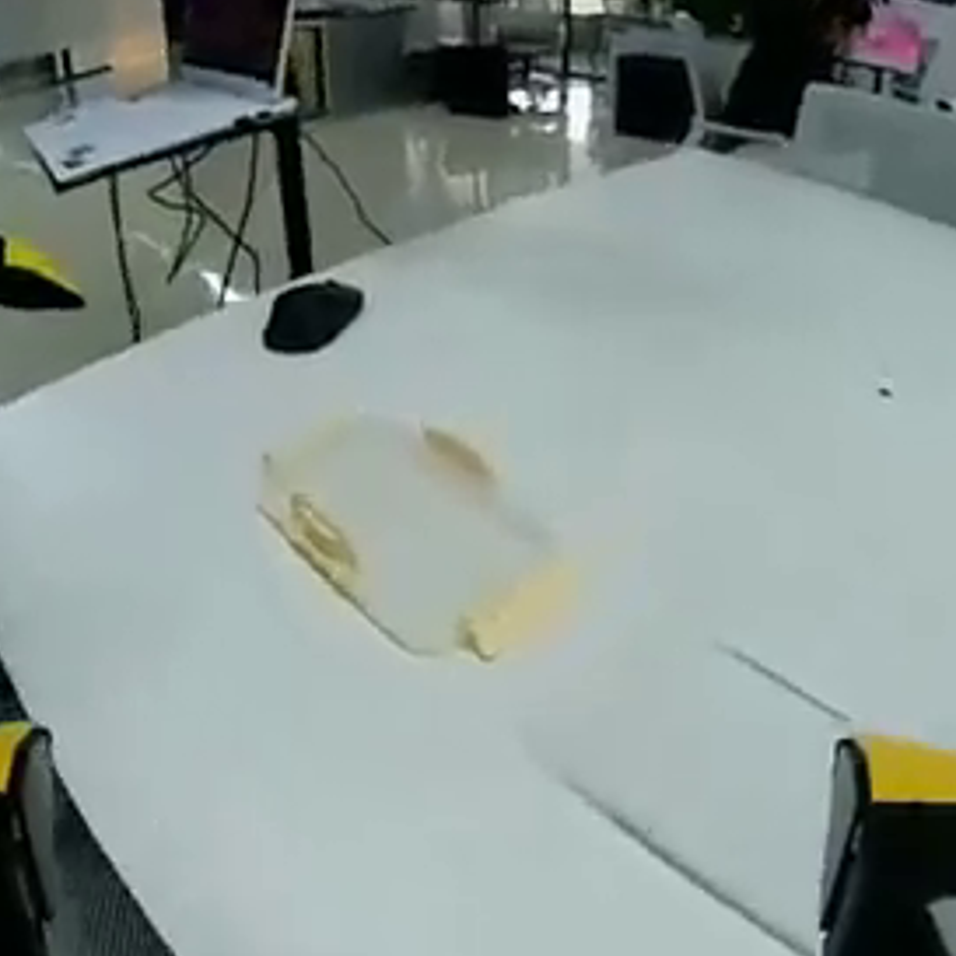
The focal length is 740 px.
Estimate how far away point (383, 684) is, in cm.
32.1
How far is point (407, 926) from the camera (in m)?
0.22
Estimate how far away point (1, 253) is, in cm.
29.4
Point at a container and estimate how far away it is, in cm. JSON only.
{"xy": [414, 527], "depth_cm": 41.2}
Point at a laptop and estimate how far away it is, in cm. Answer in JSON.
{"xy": [201, 64], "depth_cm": 88.1}
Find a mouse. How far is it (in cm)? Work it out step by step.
Location: (313, 316)
Edge pixels: (268, 324), (361, 308)
Apparent size = sqrt((361 - 268)^2 + (324 - 308)^2) = 94 px
True size: about 8.0 cm
Depth = focal length * true size / apparent size = 740 * 8.0 / 94 = 63.0 cm
